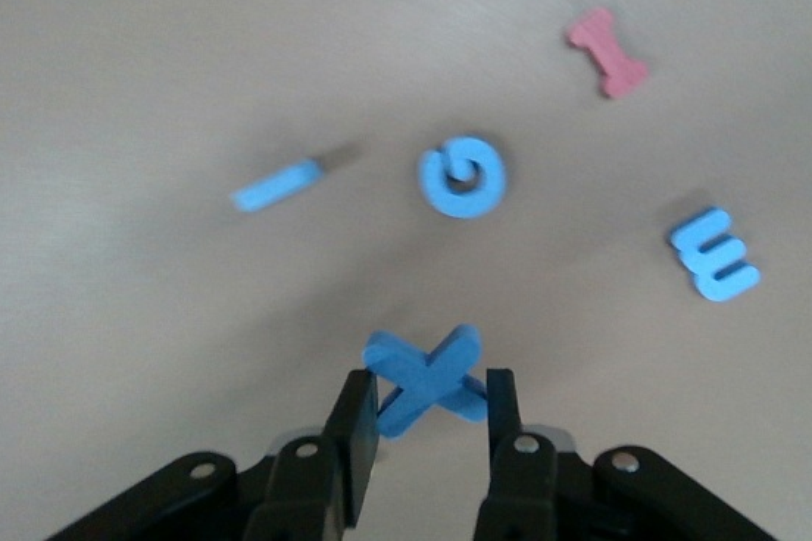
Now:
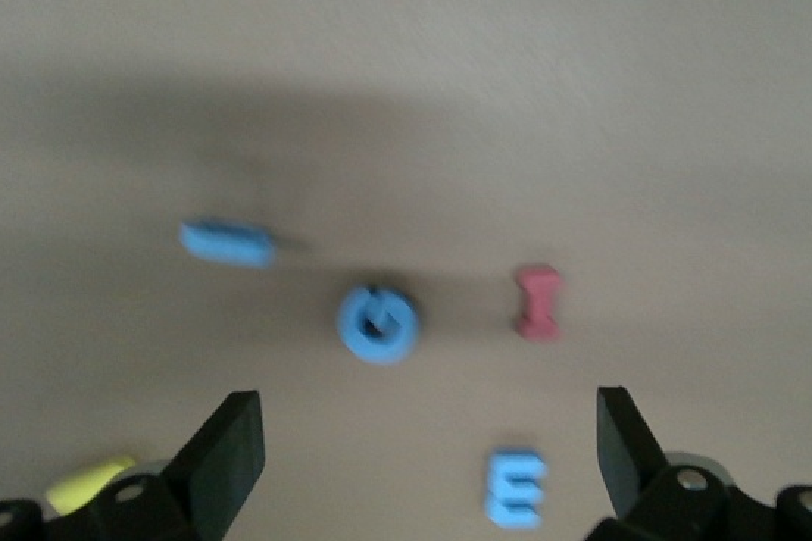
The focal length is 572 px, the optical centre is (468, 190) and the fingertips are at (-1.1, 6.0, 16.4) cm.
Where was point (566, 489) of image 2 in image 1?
[760, 224]
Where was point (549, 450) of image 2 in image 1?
[723, 197]
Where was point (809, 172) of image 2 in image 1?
out of view
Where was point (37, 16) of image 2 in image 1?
out of view
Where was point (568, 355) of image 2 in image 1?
[671, 83]
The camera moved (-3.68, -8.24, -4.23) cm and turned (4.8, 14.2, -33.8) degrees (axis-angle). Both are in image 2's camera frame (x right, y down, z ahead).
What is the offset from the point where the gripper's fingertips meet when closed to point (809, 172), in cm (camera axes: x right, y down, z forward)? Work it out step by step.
Match in image 1: out of view, so can't triangulate
Estimated depth ≈ 26.4 cm
Right of the camera ≈ 16.0 cm
Down from the camera ≈ -0.8 cm
Offset = (right, down, depth) − fingertips = (16.0, -0.8, 26.4) − (-1.1, 6.0, 16.4) = (17.1, -6.8, 10.0) cm
Between the fingers? no
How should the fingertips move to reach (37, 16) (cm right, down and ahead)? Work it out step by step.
Match in image 1: out of view, so can't triangulate
Estimated depth ≈ 21.0 cm
Right of the camera ≈ -16.0 cm
Down from the camera ≈ -6.5 cm
Offset = (right, down, depth) − fingertips = (-16.0, -6.5, 21.0) − (-1.1, 6.0, 16.4) = (-14.9, -12.5, 4.6) cm
Between the fingers? no
